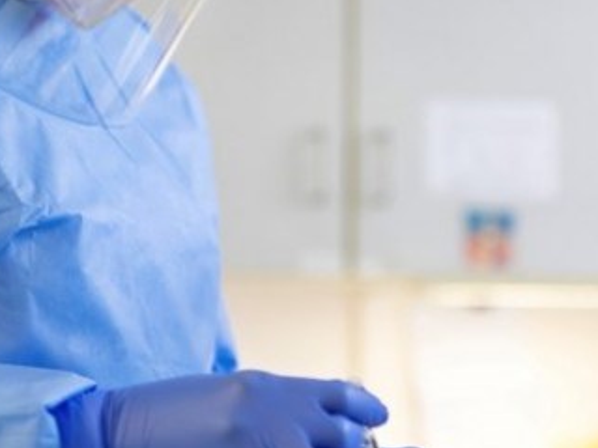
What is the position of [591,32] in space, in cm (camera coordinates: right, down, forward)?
(50, -32, 296)

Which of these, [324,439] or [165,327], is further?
[165,327]

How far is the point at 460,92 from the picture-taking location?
2871 millimetres

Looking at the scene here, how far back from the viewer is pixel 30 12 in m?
1.33

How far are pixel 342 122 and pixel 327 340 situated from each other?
1.69ft

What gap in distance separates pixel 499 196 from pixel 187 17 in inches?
62.7

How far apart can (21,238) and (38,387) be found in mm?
177

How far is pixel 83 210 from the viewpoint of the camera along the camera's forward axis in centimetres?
130

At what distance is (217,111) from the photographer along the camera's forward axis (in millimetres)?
2751

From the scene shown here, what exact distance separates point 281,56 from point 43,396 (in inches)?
67.9

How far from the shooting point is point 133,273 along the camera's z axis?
1337mm

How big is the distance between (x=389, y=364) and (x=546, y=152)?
53 cm

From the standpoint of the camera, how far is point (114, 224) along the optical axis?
1.32 metres

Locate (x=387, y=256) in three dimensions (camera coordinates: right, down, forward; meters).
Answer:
(0.14, 0.05, 2.83)

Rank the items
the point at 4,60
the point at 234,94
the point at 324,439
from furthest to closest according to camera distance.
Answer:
1. the point at 234,94
2. the point at 4,60
3. the point at 324,439

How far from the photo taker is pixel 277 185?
2780 millimetres

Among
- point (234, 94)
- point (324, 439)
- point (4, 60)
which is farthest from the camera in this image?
point (234, 94)

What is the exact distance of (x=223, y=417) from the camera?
110 centimetres

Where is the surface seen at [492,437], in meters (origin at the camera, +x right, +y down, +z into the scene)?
(0.35, 0.39, 3.19)

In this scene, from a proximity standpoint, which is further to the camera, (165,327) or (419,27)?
(419,27)

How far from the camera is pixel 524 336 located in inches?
129

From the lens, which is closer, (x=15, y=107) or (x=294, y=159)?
(x=15, y=107)

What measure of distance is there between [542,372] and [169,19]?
6.77ft
